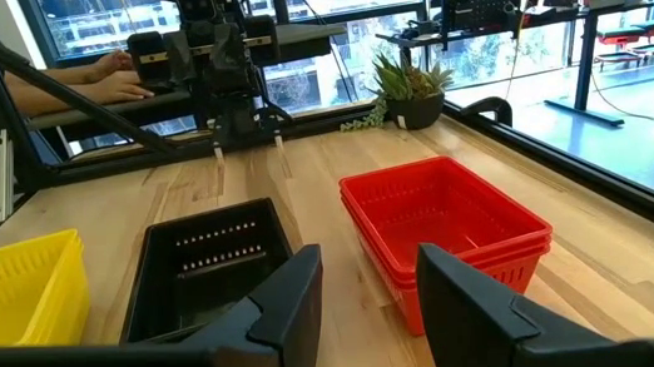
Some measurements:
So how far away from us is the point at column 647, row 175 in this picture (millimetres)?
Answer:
About 2265 mm.
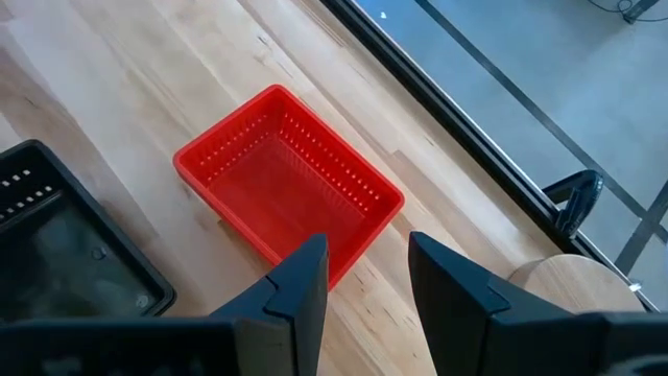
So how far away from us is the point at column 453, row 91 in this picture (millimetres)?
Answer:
About 1596 mm.
